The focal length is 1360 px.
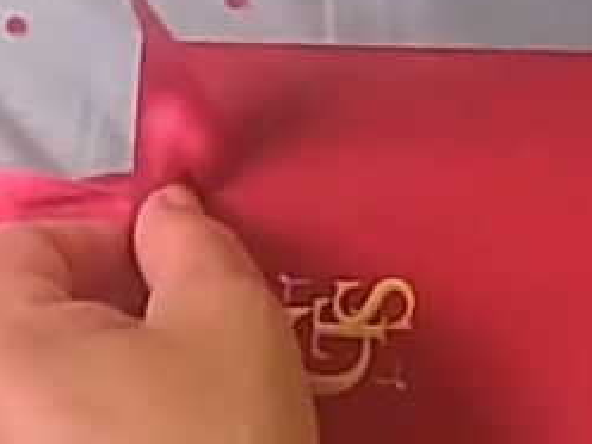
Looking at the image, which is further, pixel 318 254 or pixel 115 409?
pixel 318 254

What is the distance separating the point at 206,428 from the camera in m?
0.245

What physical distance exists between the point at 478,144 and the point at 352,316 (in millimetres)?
50

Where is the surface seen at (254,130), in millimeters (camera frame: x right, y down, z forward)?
(-10, -21, 314)

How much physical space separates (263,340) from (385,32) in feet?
0.384

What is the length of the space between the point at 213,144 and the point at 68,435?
0.294 ft

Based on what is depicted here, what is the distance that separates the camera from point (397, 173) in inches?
12.43

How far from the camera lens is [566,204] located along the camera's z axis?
0.313 metres

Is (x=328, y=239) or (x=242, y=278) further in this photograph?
(x=328, y=239)

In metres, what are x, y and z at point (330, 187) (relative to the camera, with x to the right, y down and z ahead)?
(0.008, -0.008, 0.315)

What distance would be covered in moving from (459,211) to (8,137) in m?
0.113

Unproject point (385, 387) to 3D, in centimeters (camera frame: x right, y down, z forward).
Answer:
(2.0, 3.8, 30.7)

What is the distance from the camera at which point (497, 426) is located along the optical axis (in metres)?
0.304

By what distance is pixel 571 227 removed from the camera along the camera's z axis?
0.312 meters

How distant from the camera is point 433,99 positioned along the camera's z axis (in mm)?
320

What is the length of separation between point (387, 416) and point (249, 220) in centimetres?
5.5

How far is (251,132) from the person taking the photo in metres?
0.314

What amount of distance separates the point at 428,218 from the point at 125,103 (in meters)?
0.082

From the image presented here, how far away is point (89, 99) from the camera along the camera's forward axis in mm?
341

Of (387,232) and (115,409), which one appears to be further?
(387,232)

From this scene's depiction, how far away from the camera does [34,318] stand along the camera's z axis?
25.7 centimetres
